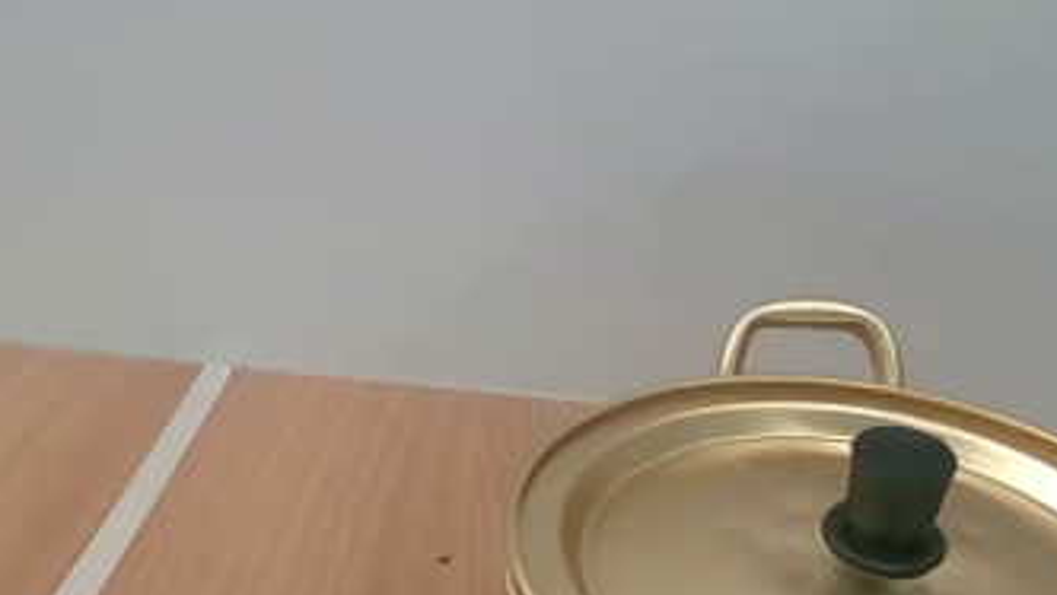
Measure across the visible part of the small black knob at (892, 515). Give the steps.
Real size ≈ 3.2 cm
Opposite edges: (874, 570), (921, 431)
Size in pixels = √((921 − 874)² + (570 − 431)²) = 147 px
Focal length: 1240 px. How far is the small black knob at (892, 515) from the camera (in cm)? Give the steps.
Depth = focal length × real size ÷ size in pixels = 1240 × 3.2 ÷ 147 = 27.0 cm
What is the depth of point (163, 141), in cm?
44.8
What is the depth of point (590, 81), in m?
0.425
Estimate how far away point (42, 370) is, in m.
0.482
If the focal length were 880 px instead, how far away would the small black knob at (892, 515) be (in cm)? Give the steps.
Depth = focal length × real size ÷ size in pixels = 880 × 3.2 ÷ 147 = 19.2 cm
